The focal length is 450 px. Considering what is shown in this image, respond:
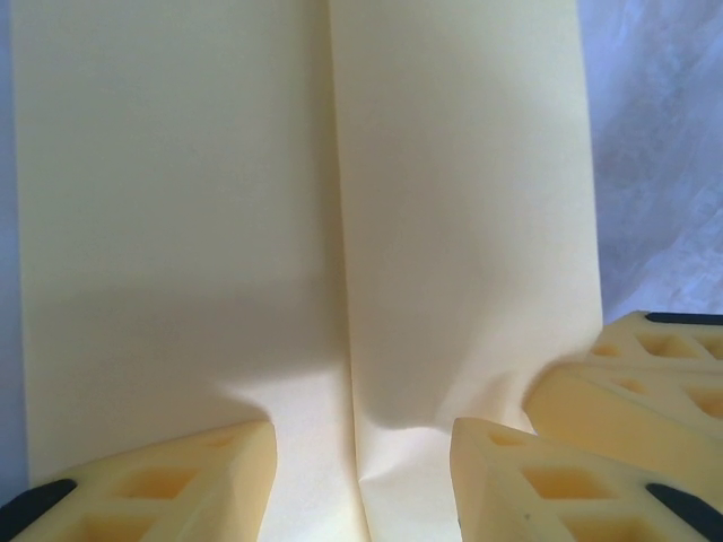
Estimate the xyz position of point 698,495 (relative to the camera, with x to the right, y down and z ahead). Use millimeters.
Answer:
(51, 33, 66)

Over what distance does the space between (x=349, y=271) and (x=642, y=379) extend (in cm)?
6.1

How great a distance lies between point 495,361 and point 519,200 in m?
0.037

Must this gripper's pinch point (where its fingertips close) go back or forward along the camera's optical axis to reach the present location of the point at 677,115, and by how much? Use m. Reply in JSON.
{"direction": "forward", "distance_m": 0.052}

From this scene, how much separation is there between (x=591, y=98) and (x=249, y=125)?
9.3cm

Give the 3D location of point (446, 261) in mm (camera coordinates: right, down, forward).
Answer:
(19, -3, 92)

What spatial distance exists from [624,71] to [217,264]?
11.7 centimetres

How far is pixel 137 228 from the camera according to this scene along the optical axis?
0.197 feet

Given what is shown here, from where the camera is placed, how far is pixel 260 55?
0.199 ft

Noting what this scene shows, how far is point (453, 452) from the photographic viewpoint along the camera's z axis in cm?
9.2

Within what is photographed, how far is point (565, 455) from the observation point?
0.072m

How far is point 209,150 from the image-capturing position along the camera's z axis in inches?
2.42

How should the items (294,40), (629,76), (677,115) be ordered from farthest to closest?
(677,115), (629,76), (294,40)

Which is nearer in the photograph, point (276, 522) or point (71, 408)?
point (71, 408)

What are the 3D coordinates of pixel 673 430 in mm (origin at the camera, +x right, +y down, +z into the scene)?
(51, 25, 70)

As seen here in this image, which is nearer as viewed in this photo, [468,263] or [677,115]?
[468,263]

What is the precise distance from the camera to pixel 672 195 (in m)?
0.169

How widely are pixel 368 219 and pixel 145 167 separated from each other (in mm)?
40

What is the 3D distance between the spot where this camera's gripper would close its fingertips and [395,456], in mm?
19

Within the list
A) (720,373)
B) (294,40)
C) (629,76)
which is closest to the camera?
(294,40)

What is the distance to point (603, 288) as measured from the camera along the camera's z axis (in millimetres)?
166

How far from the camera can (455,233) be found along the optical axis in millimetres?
90

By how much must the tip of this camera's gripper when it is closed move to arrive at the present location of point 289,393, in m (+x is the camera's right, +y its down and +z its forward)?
(-0.014, -0.011, -0.006)

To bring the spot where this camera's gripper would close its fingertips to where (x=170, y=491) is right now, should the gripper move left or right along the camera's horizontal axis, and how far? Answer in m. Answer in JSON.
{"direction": "left", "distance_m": 0.030}

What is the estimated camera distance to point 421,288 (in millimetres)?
93

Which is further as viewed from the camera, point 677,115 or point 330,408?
point 677,115

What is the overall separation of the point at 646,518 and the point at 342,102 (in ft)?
0.238
